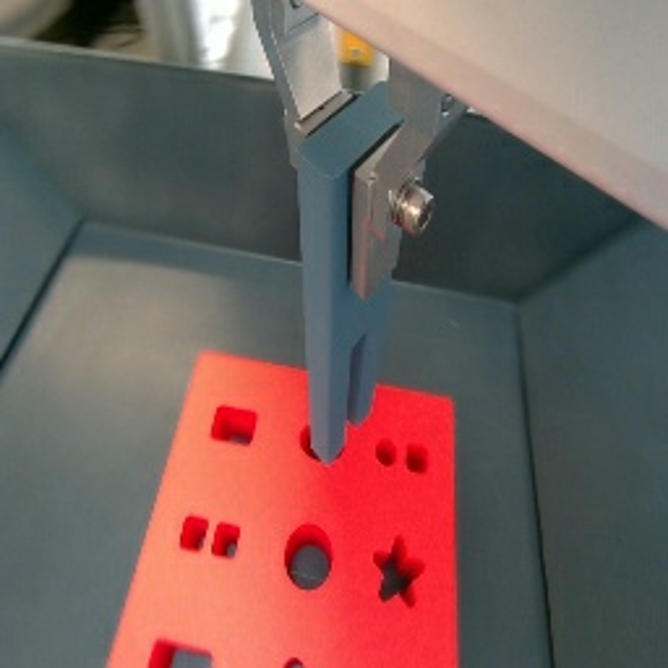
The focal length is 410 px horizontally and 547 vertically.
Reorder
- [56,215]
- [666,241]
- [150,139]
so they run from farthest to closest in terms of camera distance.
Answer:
[56,215] > [150,139] > [666,241]

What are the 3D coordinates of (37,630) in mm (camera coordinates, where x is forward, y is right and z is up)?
(310, -222, -171)

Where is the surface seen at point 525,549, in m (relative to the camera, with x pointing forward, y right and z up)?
(0.348, 0.172, -0.139)

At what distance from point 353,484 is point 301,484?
0.133 feet

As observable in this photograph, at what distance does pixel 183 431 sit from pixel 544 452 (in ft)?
1.049

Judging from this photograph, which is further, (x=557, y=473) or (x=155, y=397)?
(x=155, y=397)

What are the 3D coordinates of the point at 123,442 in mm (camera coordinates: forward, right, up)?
(378, -189, -76)

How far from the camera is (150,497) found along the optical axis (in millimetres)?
357

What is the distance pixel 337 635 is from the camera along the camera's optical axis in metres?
0.272

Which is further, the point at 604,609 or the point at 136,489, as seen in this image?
the point at 136,489

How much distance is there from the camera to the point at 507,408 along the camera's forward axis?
0.407m

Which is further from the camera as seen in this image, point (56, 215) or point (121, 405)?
point (56, 215)

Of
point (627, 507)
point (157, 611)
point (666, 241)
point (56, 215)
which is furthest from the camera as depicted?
point (56, 215)

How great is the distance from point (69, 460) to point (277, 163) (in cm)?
29.3

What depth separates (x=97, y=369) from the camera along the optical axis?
16.17 inches

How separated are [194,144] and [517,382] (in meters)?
0.386

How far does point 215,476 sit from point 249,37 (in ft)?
1.234

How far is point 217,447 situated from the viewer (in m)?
0.327

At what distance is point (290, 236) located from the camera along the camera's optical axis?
1.530ft

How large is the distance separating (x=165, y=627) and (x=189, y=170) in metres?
0.332

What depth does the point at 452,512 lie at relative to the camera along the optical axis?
12.19 inches

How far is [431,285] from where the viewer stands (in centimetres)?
47.0

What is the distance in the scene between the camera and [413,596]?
0.286 meters
